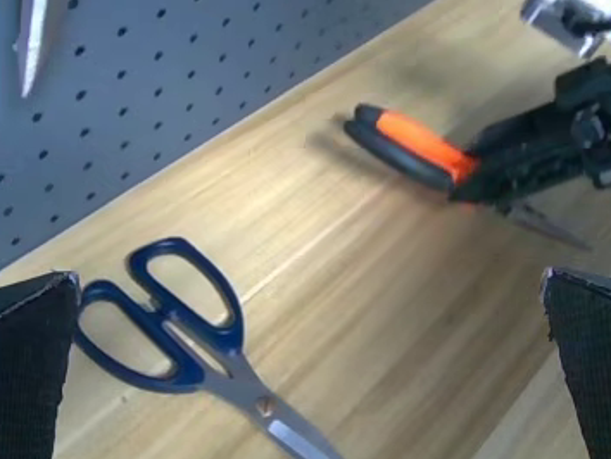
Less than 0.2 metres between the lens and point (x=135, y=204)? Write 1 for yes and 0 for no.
0
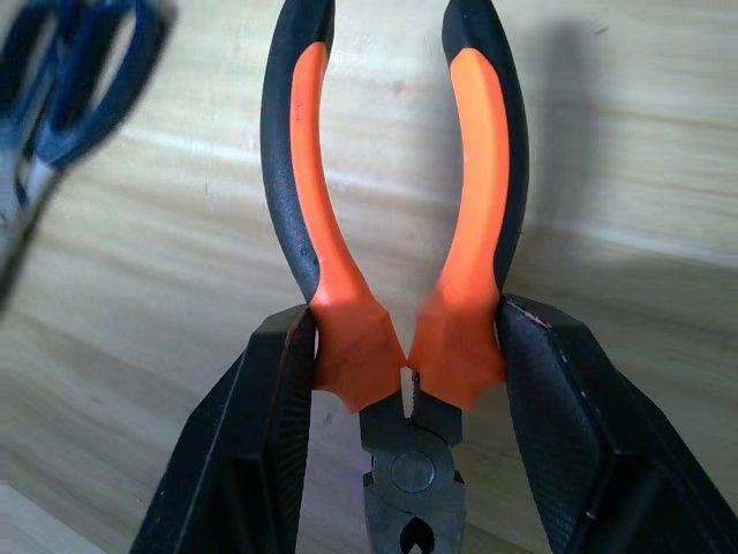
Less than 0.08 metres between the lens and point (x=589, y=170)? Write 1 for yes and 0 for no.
0
